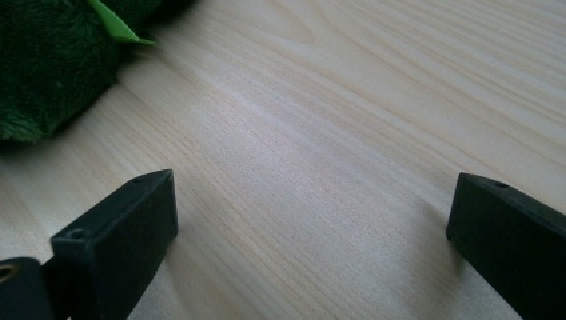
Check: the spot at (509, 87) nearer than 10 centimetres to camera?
No.

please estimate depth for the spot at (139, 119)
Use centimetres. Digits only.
12.1

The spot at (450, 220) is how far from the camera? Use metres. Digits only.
0.089

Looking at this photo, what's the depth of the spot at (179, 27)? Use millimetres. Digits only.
147

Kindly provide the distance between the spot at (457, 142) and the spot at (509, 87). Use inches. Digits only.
1.6

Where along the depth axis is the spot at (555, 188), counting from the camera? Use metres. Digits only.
0.103

